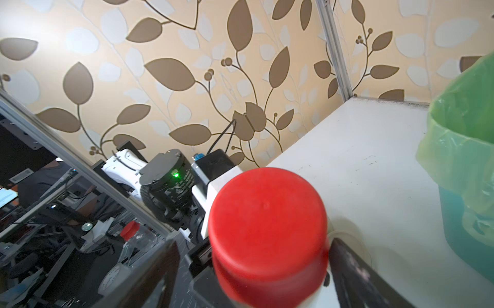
**Question:** How far is the mint-green bin at column 455, row 153 in front of your fingers, counting only the direction they point? Report lengths in cm. A rough figure will do. Format: JSON
**Answer:** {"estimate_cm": 9}

**Question:** Looking at the gripper, is the mint-green bin at column 455, row 153 off to its left or its right? Format: JSON
**Answer:** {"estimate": "right"}

**Question:** What's the distance from my viewpoint to the red lid at column 266, row 226? Report lengths in cm. A rough figure will do. Format: JSON
**Answer:** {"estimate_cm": 9}

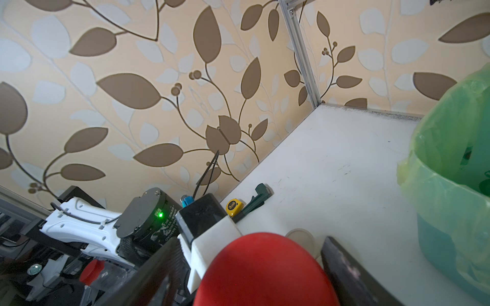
**Question:** How far is the mint-green bin at column 448, row 170 in front of your fingers, counting only the direction they point? Report lengths in cm. A rough figure will do. Format: JSON
**Answer:** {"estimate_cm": 16}

**Question:** Looking at the gripper, is the mint-green bin at column 448, row 170 off to its left or its right? Format: JSON
**Answer:** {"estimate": "right"}

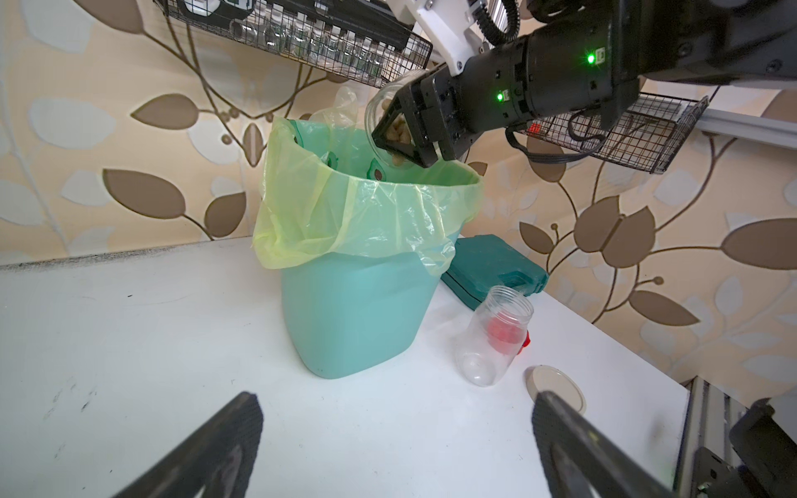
**Question:** How far is the smooth mint-green plastic bin at column 355, row 301 in front of your fingers, counting only the direction they point? Report lengths in cm. A rough figure will do. Format: JSON
**Answer:** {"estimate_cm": 17}

**Question:** Looking at the gripper, is the smooth mint-green plastic bin at column 355, row 301 off to its left or its right? Format: JSON
**Answer:** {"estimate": "left"}

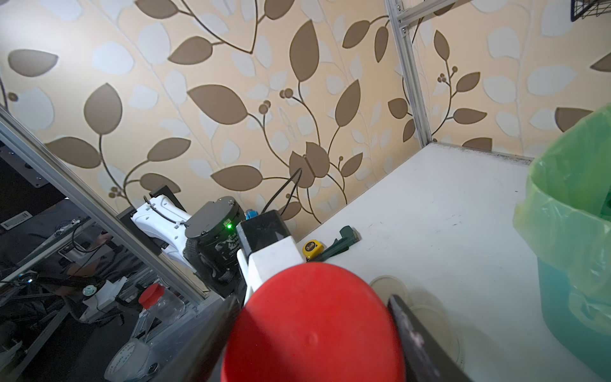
**Question:** How far is the mint-green bin at column 561, row 218 in front of your fingers, counting only the direction they point? Report lengths in cm. A rough figure will do. Format: JSON
**Answer:** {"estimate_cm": 9}

**Question:** Looking at the gripper, is the mint-green bin at column 561, row 218 off to its left or its right? Format: JSON
**Answer:** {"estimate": "right"}

